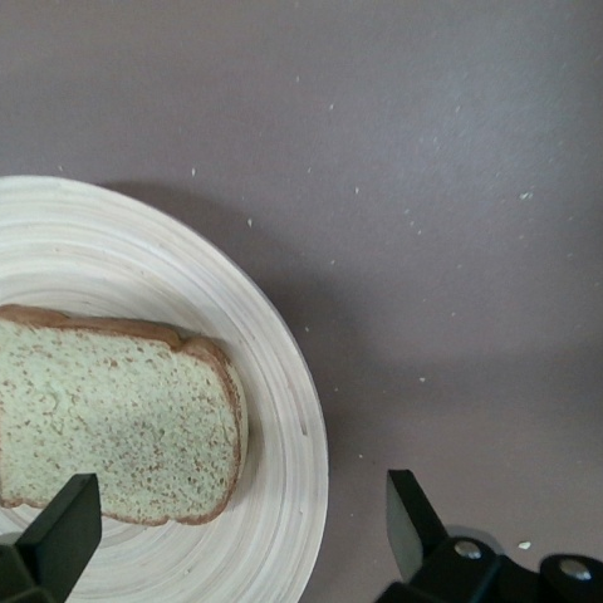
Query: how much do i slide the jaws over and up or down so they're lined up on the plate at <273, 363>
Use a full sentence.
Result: In the plane at right angles to the fingers, the tool must move to align with the plate at <273, 363> by 1.0 centimetres to the right and 2.2 centimetres up.
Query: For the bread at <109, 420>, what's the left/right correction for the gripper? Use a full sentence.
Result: In the left-right direction, the bread at <109, 420> is displaced from the claw by 7.5 centimetres to the left.
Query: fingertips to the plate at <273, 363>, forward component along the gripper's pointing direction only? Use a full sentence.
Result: The fingertips would come level with the plate at <273, 363> after a forward move of 7.5 centimetres.
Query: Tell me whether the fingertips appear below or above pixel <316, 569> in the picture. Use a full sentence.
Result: In the picture, the fingertips are above pixel <316, 569>.
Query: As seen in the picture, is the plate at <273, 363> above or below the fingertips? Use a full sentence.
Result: The plate at <273, 363> appears above the fingertips in the picture.
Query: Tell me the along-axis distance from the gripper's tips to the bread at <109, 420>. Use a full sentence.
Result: Looking down the gripper's axis, the fingertips are behind the bread at <109, 420> by 9.1 centimetres.
